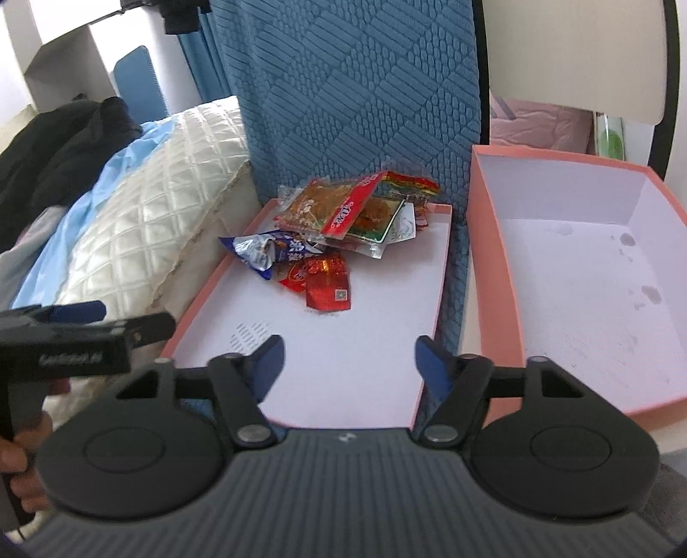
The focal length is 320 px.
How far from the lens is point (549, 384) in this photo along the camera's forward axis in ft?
0.245

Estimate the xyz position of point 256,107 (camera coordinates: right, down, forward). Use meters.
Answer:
(-0.145, -0.253, 0.418)

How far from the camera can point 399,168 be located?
0.419 meters

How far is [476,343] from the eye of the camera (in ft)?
0.927

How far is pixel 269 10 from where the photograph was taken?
1.007 feet

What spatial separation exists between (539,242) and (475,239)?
0.301 feet

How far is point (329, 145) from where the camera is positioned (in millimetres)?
437

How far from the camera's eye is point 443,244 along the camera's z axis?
1.246 ft

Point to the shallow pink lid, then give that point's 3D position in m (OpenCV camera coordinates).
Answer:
[365,361], at (0.013, 0.083, 0.292)

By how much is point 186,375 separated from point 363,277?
30.2 cm

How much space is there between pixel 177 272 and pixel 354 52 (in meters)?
0.364

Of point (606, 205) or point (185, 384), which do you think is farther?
point (606, 205)

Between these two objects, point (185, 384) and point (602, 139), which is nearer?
point (185, 384)

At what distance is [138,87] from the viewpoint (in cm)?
128.3

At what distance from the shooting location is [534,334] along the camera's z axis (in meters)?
0.281

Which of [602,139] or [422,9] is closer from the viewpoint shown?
[422,9]

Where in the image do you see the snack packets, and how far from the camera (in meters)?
[331, 241], 0.364 meters

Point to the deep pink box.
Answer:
[580,301]

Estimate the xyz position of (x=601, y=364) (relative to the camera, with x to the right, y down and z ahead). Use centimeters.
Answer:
(25.3, 9.3, 23.5)

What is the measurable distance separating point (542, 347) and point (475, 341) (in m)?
0.074
